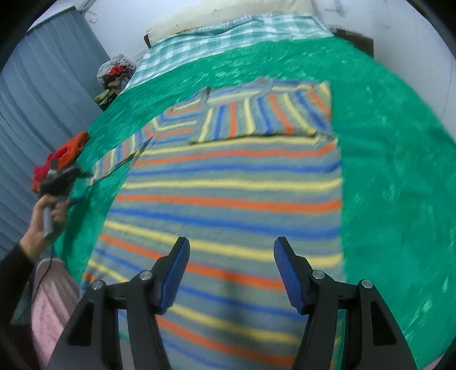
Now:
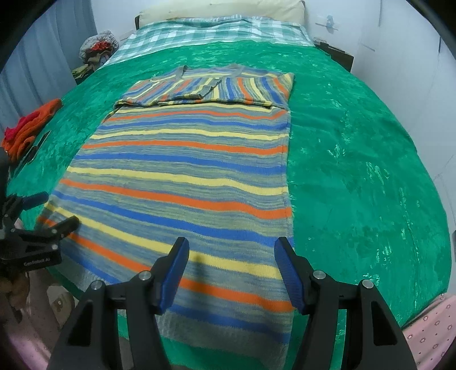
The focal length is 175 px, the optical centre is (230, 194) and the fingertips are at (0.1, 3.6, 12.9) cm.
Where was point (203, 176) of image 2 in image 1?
[253, 247]
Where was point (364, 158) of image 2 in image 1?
[418, 197]
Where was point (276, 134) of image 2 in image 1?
[327, 179]
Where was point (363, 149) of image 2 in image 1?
[417, 184]
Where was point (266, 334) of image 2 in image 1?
out of view
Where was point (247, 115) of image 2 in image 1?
[289, 151]
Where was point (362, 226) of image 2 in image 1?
[408, 284]
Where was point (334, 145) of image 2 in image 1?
[388, 183]
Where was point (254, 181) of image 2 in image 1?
[308, 251]
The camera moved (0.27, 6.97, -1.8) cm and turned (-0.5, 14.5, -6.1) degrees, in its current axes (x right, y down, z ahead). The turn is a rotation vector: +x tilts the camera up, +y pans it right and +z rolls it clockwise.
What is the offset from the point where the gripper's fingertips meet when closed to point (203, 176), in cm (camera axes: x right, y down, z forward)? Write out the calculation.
Same point in image 1: (253, 247)
Lens distortion: small
Corrected for the turn = (253, 247) rotated by (0.5, -14.5, 6.1) degrees = (203, 245)
Parallax in y = 245 − 176 = 69 px
Pixels from centre = 245 − 194 = 51 px
Depth = (focal length × move down − pixels from centre × move ahead) / parallax = (175 × 6.97 − 51 × (-1.8)) / 69 = (1219.75 − (-91.8)) / 69 = 1311.55 / 69 = 19.0 cm
Right of the camera = (x − centre x) × depth / focal length = (203 − 230) × 19.0 / 175 = -2.9 cm
Down from the camera = (y − centre y) × depth / focal length = (176 − 194) × 19.0 / 175 = -2.0 cm
Offset = (right, down, depth) − fingertips = (-2.9, -2.0, 19.0) − (0.1, 3.6, 12.9) = (-3.0, -5.6, 6.1) cm
Would the fingertips close on that exact spot? no
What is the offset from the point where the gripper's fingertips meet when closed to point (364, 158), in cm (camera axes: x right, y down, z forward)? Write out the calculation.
Same point in image 1: (418, 197)
Lens distortion: too large to triangulate
Depth by eye ≈ 18.1 cm
Right of the camera ≈ 18.0 cm
Down from the camera ≈ -4.8 cm
Offset = (right, down, depth) − fingertips = (18.0, -4.8, 18.1) − (0.1, 3.6, 12.9) = (17.9, -8.4, 5.2) cm
Would the fingertips close on that exact spot? no
